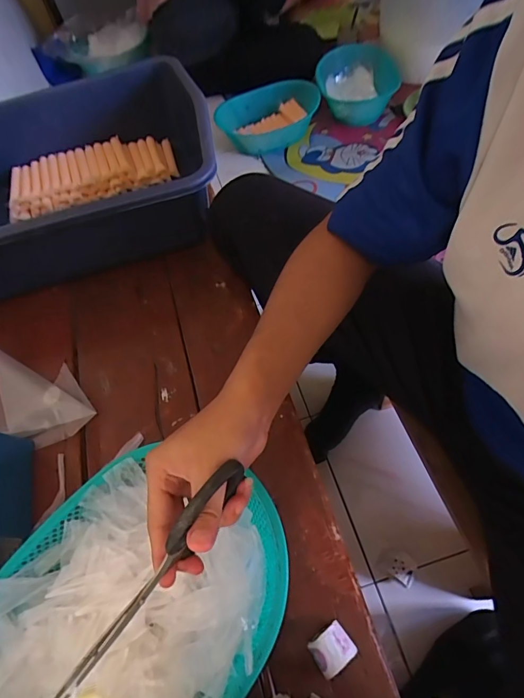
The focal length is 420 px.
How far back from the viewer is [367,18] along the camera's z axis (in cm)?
163.5

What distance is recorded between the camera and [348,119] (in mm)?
1300

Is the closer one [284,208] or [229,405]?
[229,405]

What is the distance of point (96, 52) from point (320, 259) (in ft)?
7.376

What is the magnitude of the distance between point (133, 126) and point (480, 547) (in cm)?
110.9

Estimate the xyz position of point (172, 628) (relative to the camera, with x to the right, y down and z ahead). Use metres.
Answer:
(-0.079, 0.246, 0.365)

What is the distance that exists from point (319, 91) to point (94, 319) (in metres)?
1.105

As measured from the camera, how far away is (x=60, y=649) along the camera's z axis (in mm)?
367

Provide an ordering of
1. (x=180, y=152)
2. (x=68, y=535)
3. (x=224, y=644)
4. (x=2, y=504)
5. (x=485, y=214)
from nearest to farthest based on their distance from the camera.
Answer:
(x=485, y=214)
(x=224, y=644)
(x=68, y=535)
(x=2, y=504)
(x=180, y=152)

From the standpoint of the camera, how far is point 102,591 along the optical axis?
14.93 inches

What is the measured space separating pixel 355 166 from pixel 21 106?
32.31 inches

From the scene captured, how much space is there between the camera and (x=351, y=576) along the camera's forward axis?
433mm

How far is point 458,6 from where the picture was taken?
1183 mm

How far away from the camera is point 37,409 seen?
554 millimetres

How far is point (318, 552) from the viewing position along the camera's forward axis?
17.54 inches

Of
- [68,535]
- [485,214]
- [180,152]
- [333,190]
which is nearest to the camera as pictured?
[485,214]

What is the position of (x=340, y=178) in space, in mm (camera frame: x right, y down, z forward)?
(215, -465, 1131)

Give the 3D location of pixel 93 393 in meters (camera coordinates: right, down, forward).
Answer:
(-0.232, 0.062, 0.573)

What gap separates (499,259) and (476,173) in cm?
5.9

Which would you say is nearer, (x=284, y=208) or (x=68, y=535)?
(x=68, y=535)

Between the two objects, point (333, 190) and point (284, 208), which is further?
point (333, 190)

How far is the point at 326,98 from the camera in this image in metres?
1.314

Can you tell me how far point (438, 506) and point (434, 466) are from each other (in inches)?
6.85
